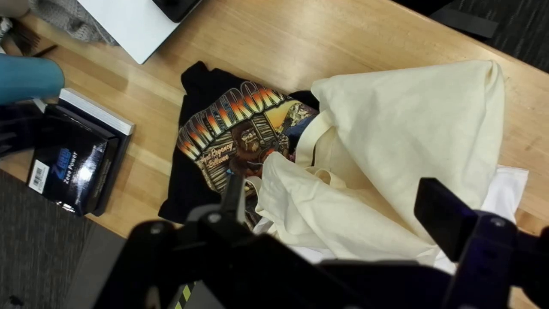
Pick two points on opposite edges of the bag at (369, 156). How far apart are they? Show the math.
Actual size ~ 24.5 cm
Edge pixels: (296, 151), (496, 165)
Apparent size = sqrt((496 - 296)**2 + (165 - 151)**2) = 200 px
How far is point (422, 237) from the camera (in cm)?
30.8
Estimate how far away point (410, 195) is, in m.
0.320
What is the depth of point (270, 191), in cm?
40.4
